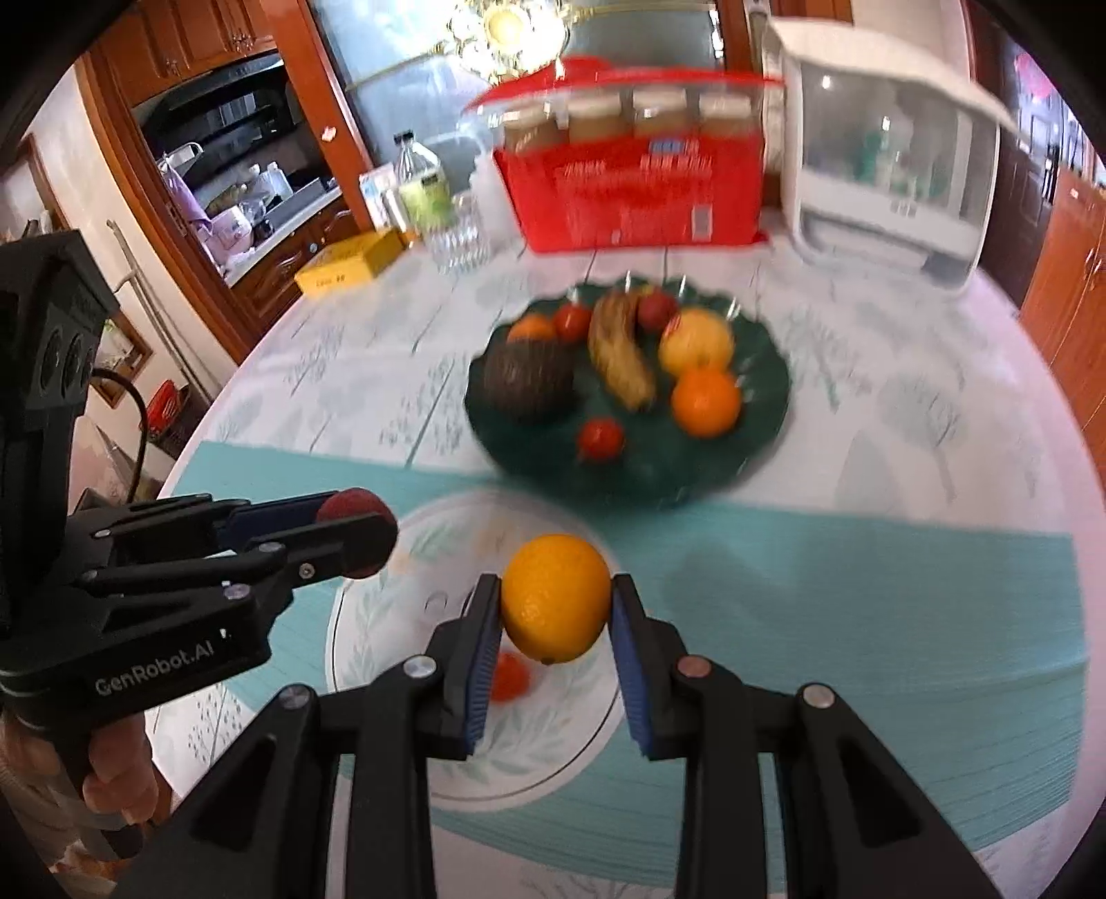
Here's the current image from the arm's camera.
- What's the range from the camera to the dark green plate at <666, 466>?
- roughly 26.2 cm
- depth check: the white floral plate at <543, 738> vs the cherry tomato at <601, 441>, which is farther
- the cherry tomato
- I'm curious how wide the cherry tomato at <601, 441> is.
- roughly 3.0 cm
